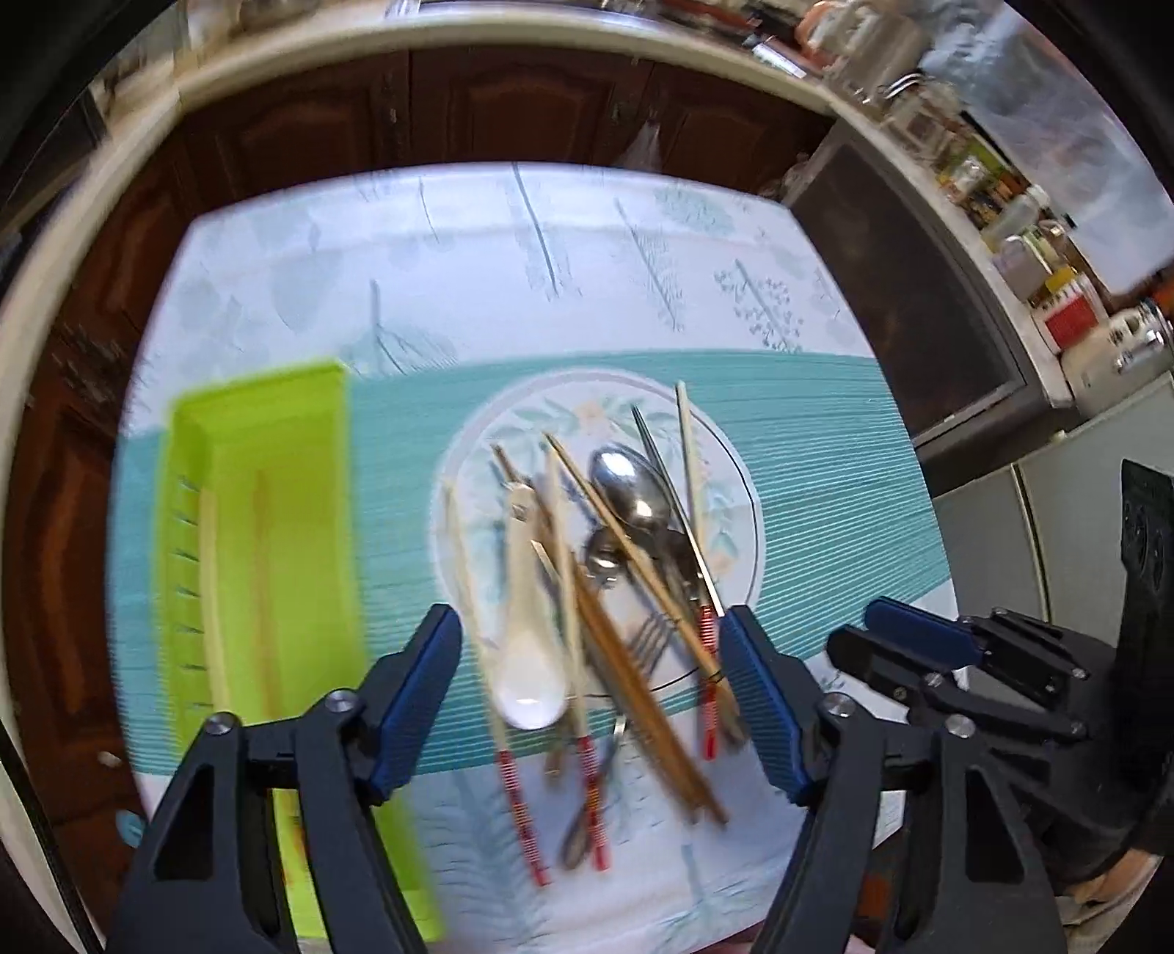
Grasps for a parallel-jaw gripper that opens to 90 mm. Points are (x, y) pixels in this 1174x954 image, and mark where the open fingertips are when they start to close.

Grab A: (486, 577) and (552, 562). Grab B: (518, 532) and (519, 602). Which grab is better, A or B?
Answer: A

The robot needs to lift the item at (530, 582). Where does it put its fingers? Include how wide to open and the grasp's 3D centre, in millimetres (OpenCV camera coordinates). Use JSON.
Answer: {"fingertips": [[484, 572], [553, 561]], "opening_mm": 36, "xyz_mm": [-33, 35, 227]}

